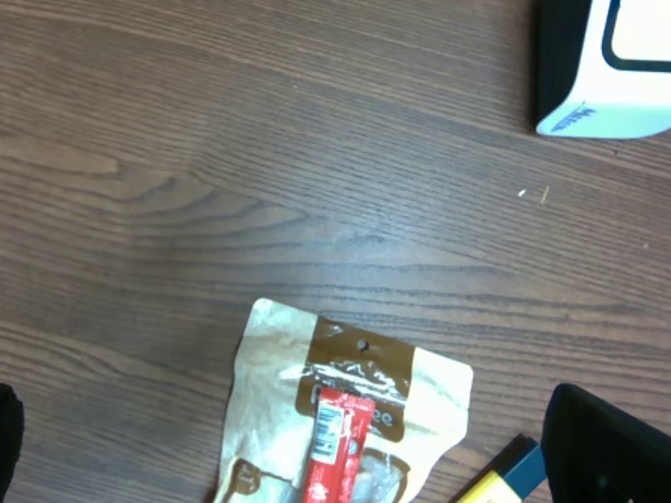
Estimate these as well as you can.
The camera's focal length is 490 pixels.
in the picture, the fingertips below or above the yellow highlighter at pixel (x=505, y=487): above
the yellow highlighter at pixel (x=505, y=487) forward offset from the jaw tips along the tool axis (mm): 140
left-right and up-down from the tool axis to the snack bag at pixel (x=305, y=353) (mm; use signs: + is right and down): 19, 132
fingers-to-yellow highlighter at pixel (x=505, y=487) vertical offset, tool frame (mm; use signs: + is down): 208
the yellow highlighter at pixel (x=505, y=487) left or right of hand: right
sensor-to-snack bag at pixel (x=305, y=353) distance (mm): 315
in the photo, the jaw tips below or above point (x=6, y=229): below
